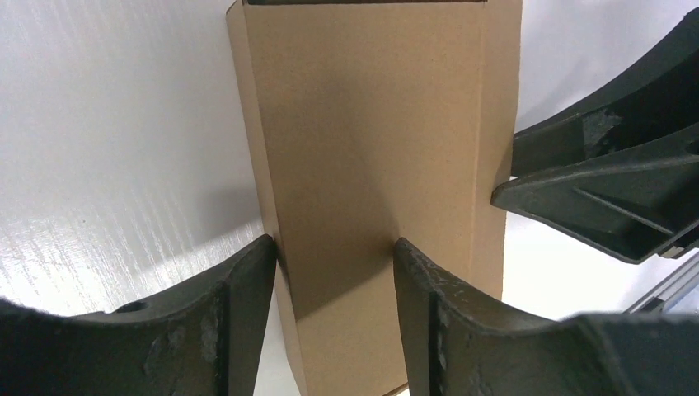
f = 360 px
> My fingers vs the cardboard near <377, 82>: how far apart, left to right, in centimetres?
Right by 1.6 centimeters
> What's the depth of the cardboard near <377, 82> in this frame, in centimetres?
12.0 centimeters
